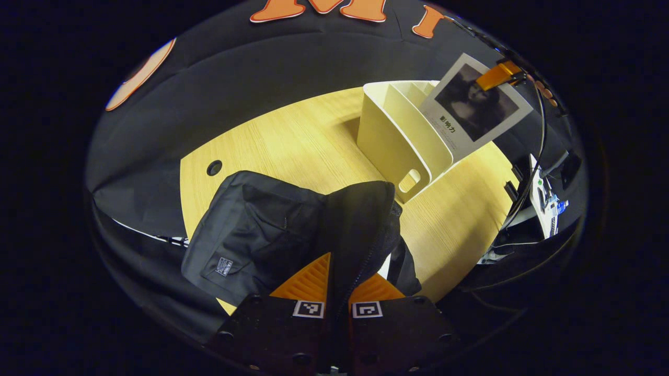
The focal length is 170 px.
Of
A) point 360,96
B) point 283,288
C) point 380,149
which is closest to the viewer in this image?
point 283,288

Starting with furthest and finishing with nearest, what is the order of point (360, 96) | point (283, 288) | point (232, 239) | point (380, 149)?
point (360, 96)
point (380, 149)
point (232, 239)
point (283, 288)

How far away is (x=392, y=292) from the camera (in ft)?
0.269

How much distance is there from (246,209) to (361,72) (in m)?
0.633

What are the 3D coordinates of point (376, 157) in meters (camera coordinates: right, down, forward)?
(0.101, -0.096, 0.382)

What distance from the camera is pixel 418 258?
0.320 metres

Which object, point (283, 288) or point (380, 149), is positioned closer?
point (283, 288)

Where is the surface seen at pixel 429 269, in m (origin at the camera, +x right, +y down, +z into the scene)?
(0.225, 0.206, 0.308)

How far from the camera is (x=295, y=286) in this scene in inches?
3.45

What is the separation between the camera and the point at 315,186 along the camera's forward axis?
0.384m

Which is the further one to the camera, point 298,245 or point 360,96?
point 360,96

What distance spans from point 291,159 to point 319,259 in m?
0.345

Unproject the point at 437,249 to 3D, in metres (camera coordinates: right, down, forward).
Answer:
(0.253, 0.156, 0.329)

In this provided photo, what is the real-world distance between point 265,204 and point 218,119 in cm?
37.9

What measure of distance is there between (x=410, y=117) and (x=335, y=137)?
0.717 ft

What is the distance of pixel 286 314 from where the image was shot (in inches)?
2.22

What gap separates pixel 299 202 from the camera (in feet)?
0.979

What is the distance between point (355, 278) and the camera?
0.095 meters

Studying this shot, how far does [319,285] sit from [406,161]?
0.911 feet

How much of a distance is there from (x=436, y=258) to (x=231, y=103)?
730 millimetres

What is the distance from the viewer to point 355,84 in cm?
53.8

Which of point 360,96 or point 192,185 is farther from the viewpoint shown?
point 360,96

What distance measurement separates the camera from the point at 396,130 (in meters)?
0.259
